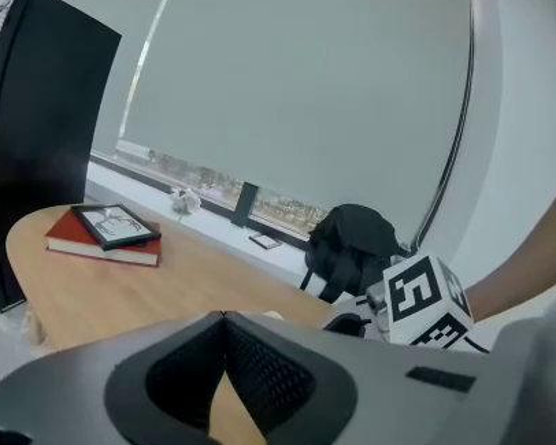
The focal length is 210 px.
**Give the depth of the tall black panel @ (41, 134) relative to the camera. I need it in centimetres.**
31.8 centimetres.

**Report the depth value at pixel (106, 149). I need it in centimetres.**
93.6 centimetres.

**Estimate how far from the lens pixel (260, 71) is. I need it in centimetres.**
83.5 centimetres.

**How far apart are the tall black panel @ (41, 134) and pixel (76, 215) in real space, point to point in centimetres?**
30.9 centimetres.

